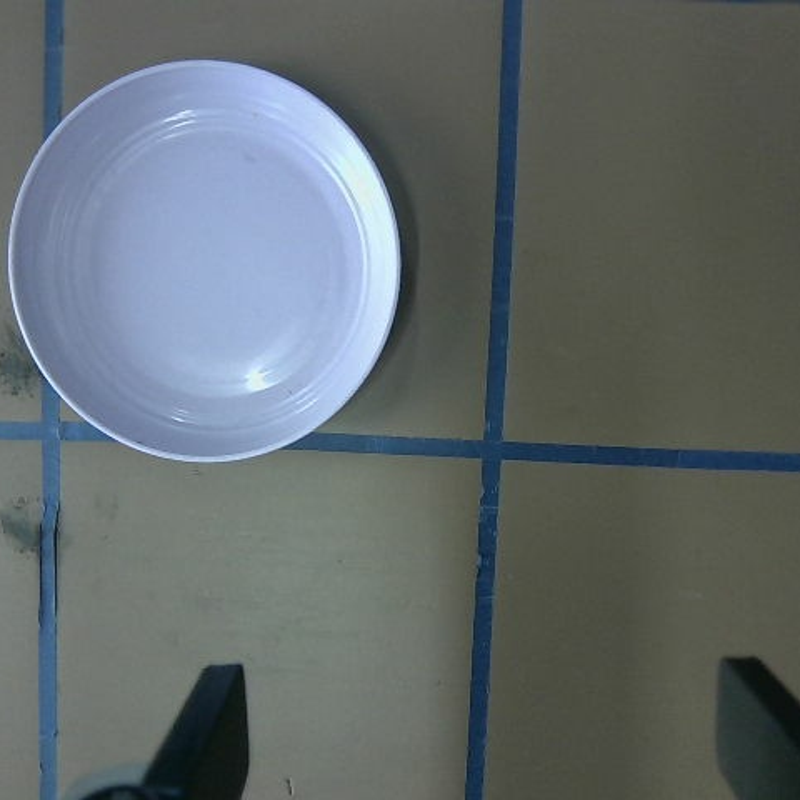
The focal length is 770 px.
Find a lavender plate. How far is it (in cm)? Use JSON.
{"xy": [204, 257], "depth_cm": 40.9}
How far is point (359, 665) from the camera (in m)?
0.424
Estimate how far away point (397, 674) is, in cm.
42.3
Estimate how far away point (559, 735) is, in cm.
42.2
